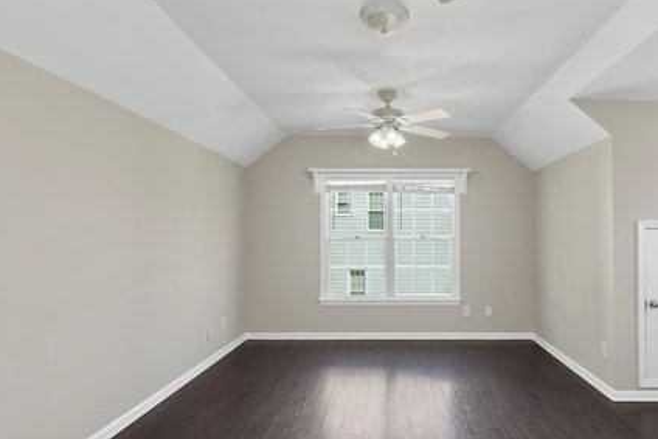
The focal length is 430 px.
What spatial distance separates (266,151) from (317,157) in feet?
2.24

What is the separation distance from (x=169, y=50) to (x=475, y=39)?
81.3 inches

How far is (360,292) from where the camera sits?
5.93m

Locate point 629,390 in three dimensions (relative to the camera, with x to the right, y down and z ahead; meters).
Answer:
(2.59, 1.47, 3.38)

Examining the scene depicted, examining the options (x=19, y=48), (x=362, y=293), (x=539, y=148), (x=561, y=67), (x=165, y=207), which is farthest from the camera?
(x=362, y=293)

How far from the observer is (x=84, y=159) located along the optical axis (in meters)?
3.03

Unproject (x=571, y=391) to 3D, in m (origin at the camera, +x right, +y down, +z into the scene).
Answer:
(2.22, 1.57, 3.66)

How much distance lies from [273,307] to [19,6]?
4.39 metres

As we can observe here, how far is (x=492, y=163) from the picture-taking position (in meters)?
5.66

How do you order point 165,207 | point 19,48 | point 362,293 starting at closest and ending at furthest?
point 19,48 → point 165,207 → point 362,293

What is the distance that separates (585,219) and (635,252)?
0.66 metres

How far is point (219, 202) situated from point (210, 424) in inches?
99.8

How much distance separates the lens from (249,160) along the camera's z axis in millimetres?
5906

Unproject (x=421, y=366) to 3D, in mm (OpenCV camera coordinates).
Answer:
(1018, 1598, 4583)

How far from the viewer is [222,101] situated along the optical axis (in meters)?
4.17

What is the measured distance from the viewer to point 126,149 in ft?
11.4

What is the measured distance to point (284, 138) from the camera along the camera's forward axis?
19.8ft

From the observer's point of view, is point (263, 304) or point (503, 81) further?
point (263, 304)

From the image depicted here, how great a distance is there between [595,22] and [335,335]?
4613 millimetres

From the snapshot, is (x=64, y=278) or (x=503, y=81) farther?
(x=503, y=81)

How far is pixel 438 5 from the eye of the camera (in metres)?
2.46

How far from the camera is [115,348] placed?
11.0 feet

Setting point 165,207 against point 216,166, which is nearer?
point 165,207
